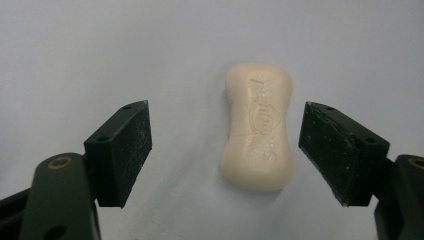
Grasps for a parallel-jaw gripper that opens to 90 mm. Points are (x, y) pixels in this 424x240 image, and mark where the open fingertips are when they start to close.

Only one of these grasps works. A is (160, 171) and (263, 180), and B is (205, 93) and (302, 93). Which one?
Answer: B

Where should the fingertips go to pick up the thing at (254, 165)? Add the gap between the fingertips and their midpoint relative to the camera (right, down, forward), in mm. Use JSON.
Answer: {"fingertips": [[213, 124], [292, 131]], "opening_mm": 62, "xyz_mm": [32, 6, 168]}

